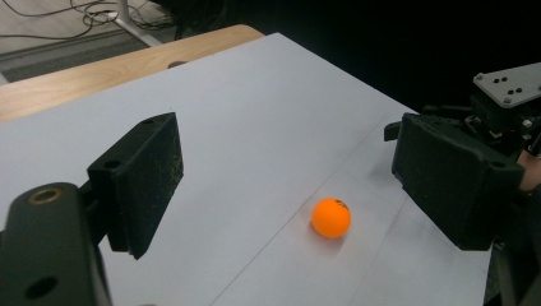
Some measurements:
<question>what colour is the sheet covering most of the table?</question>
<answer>the sheet is white.</answer>
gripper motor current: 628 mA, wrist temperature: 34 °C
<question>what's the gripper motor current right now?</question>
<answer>the gripper motor current is 628 mA.</answer>
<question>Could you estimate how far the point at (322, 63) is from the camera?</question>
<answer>588 millimeters</answer>
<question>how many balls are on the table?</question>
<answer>there's just one ball on the table.</answer>
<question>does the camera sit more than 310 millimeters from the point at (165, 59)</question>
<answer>yes</answer>
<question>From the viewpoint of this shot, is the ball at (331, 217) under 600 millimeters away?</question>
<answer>yes</answer>
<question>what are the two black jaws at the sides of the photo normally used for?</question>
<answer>gripping and picking things up</answer>
